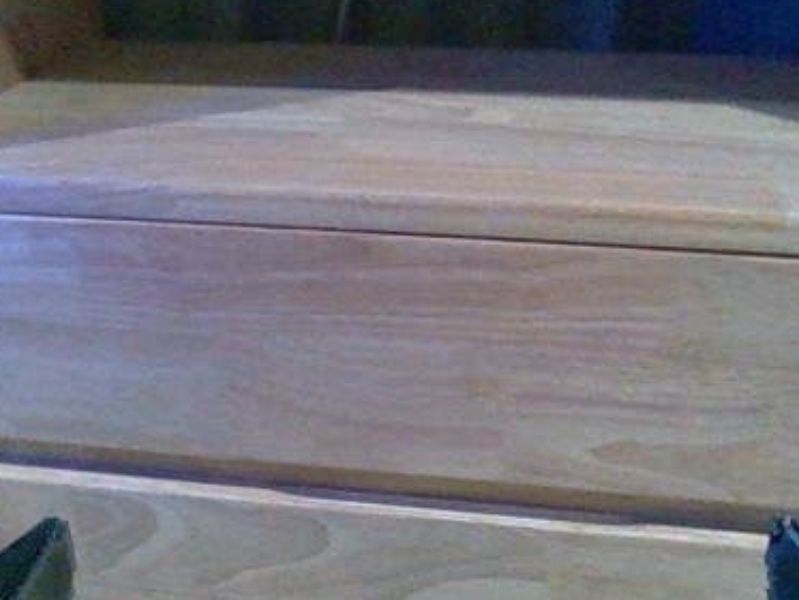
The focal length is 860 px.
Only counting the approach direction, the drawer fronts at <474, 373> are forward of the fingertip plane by 25.6 centimeters.
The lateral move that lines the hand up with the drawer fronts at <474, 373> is 5.0 centimeters right.
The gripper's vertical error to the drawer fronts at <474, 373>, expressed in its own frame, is 12.9 centimeters down.
